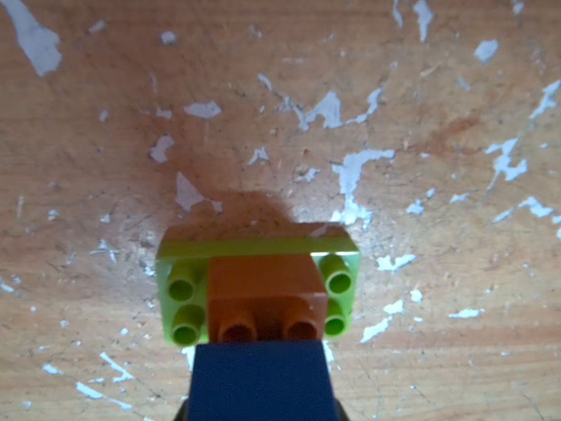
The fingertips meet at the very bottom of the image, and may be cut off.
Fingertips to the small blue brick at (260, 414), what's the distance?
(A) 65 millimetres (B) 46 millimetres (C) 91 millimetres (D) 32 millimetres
(D) 32 millimetres
